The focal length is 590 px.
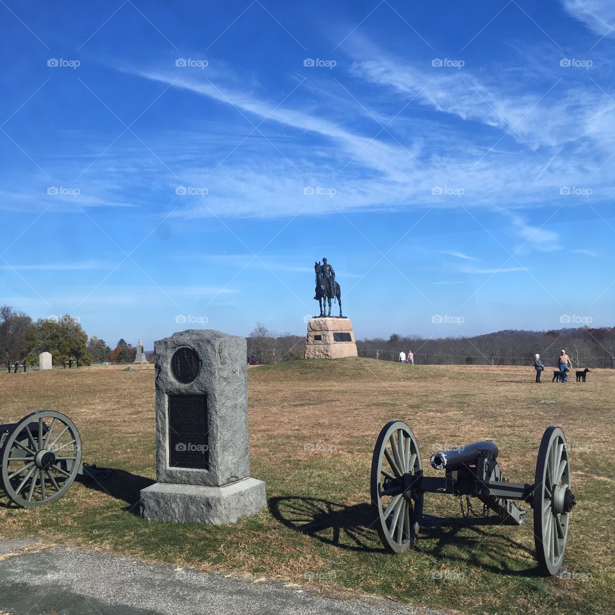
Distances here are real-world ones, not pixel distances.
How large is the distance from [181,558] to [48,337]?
4341 centimetres

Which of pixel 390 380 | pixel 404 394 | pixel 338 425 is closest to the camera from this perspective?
pixel 338 425

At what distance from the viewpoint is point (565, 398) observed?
18141mm

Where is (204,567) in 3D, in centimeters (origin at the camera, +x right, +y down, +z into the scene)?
(-89, 224, 510)

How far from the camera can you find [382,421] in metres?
14.0

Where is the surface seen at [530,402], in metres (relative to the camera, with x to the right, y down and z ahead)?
(6.50, 2.78, 17.22)

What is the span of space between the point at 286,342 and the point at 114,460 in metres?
58.6

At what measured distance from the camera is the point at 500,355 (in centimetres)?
4775

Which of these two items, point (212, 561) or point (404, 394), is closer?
point (212, 561)

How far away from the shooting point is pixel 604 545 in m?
5.61

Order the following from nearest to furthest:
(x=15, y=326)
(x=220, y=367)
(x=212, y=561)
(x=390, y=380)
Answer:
(x=212, y=561), (x=220, y=367), (x=390, y=380), (x=15, y=326)

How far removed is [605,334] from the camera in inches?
2116

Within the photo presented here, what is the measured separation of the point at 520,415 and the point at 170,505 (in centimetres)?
1069

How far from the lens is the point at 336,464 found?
927 centimetres

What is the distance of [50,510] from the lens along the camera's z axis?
696cm

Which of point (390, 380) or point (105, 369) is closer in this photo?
point (390, 380)

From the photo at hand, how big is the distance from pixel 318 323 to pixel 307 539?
2577 cm

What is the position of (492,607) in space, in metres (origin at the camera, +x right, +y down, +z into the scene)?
(1.35, 2.20, 4.32)

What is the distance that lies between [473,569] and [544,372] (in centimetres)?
2807

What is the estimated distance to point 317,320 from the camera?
31.7 m

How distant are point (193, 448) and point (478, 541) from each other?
3083 mm

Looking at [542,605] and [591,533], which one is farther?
[591,533]

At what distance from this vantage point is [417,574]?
4.89 m
